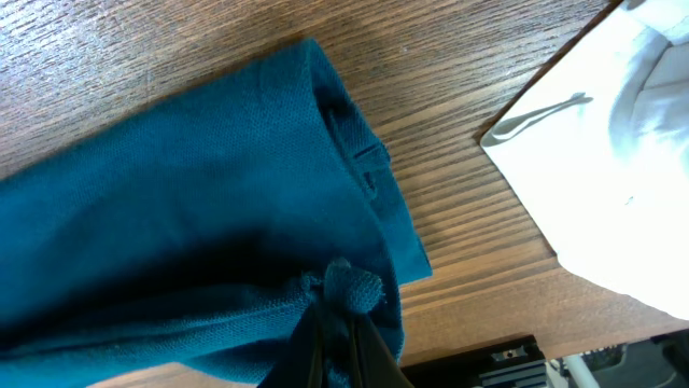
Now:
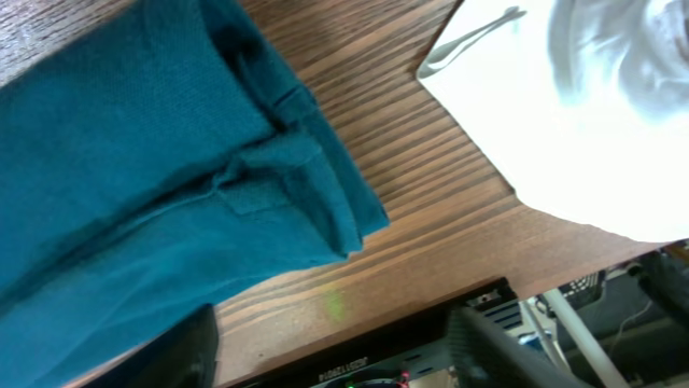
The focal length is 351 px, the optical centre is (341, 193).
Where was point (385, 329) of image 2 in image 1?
[405, 370]
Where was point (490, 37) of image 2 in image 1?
[555, 116]
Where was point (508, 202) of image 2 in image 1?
[548, 263]
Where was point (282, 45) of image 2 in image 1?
[364, 105]
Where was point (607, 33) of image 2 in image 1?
[669, 126]
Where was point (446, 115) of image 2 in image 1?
[501, 179]
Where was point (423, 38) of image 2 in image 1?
[491, 111]
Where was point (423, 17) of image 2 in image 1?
[494, 94]
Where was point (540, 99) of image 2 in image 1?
[594, 174]
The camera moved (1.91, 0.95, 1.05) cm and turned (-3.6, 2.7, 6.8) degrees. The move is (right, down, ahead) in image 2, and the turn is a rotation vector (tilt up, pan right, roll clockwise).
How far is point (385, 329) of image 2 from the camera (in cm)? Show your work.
Same point in image 1: (405, 370)
Lens distortion: small
Without the rotation = (405, 370) rotated by (3.6, -2.7, -6.8) degrees = (405, 334)
Shift in x = 405 - 385 = 20 px
Pixels from centre = 405 - 341 = 64 px
Depth = (focal length · move right - pixels from centre · move ahead) / shift = (351 · 1.91 - 64 · 1.05) / 20 = (670.41 - 67.2) / 20 = 603.21 / 20 = 30.2 cm
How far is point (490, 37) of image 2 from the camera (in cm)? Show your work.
Same point in image 1: (555, 116)
Lens distortion: small
Without the rotation = (555, 116) rotated by (3.6, -2.7, -6.8) degrees = (525, 71)
Shift in x = 525 - 490 = 35 px
Pixels from centre = 525 - 341 = 184 px
Depth = (focal length · move right - pixels from centre · move ahead) / shift = (351 · 1.91 - 184 · 1.05) / 35 = (670.41 - 193.2) / 35 = 477.21 / 35 = 13.6 cm
